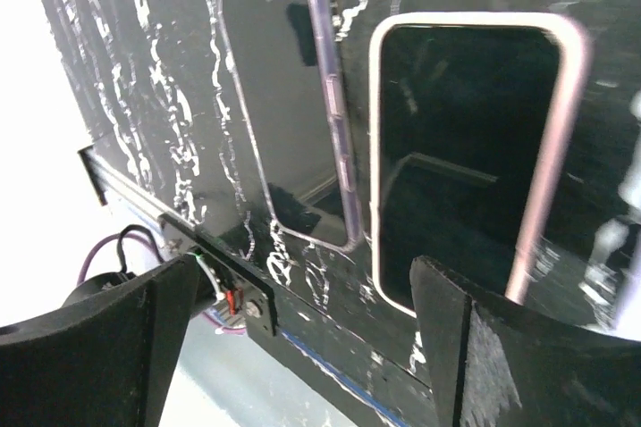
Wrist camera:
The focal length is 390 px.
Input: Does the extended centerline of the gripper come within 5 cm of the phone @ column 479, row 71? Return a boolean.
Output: false
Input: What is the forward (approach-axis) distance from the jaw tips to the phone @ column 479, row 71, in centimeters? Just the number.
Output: 4.4
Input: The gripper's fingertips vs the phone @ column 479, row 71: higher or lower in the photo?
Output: lower
